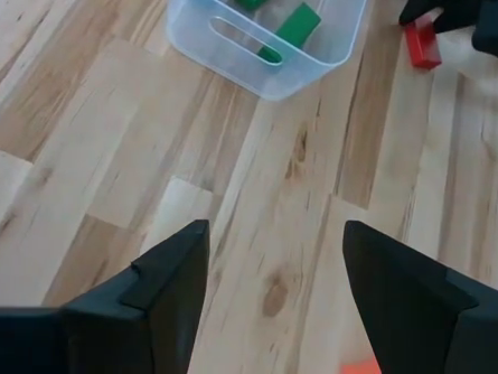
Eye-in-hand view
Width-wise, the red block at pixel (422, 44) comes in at 3.3 centimeters.
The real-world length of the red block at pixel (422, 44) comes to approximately 5.6 centimeters.
